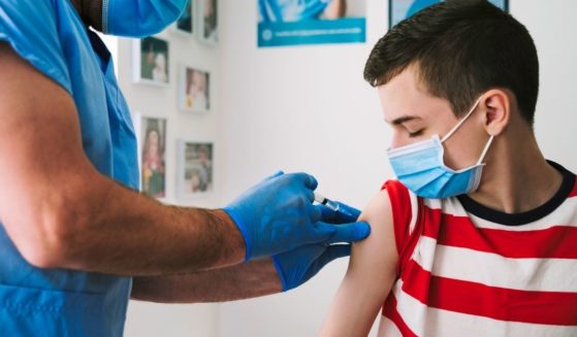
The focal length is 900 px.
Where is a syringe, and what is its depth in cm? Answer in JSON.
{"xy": [339, 208], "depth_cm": 129.2}
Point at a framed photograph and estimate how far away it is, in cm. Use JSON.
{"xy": [152, 155], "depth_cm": 199.3}
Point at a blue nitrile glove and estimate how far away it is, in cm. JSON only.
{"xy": [282, 216], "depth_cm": 112.6}
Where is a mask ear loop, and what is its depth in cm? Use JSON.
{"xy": [461, 121], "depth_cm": 118.9}
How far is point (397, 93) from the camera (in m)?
1.205
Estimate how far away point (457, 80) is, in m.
1.194
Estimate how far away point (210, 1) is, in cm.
230.7
